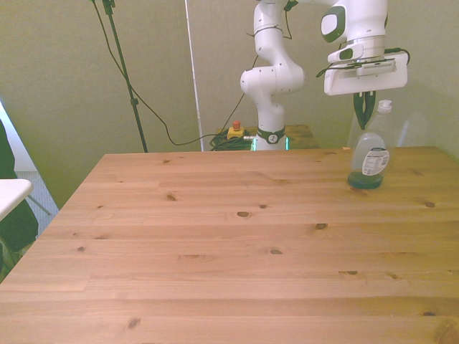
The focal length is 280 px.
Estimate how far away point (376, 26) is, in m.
0.644
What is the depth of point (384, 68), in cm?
69.2
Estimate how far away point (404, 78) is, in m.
0.694
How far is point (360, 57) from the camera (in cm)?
66.8
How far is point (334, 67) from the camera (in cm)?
69.0
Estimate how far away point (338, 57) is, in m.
0.676
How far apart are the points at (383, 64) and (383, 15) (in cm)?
10.9
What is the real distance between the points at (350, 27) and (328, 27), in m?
0.062
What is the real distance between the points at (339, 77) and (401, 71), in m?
0.149
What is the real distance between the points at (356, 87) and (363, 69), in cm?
4.4
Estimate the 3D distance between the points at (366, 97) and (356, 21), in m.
0.181
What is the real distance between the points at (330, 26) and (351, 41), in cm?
7.8
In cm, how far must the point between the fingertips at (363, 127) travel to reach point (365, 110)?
4.8
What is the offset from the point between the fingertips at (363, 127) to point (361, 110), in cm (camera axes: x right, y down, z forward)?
-1.5, -4.1, -2.4
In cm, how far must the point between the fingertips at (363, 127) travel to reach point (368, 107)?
5.5
